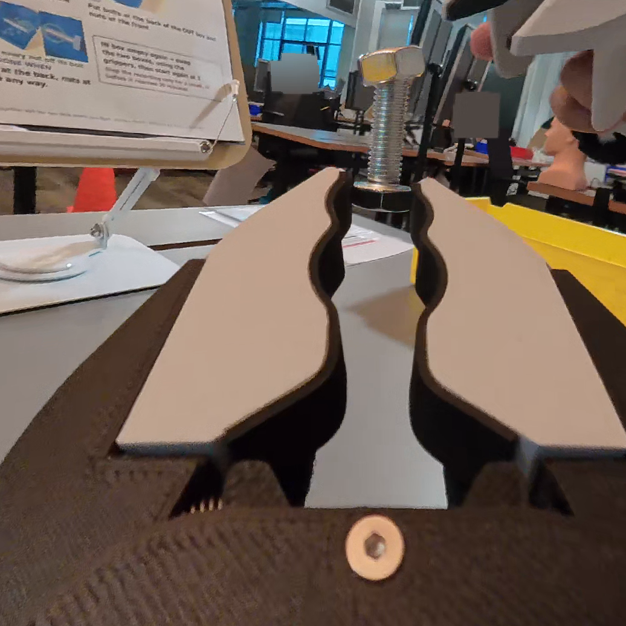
Q: Find the distance between the spot at (559, 367) and the camera. Give it in centimetres. Round it. Digits only.
A: 7
Q: The spot at (190, 330) and the spot at (559, 367): distance? Give it in centimetres. Round it. Digits only.
A: 6
Q: How far do you reckon the spot at (122, 382) is from the spot at (51, 330)? Give it in centimetres. Round it. Digits only.
A: 37
Q: Say the depth of the spot at (3, 442). Give it in centimetres. Round it. Digits only.
A: 30
Q: Need the camera-distance difference: the spot at (75, 339) minus the spot at (190, 330). Give it in centimetres. Round it. Digits only.
A: 31
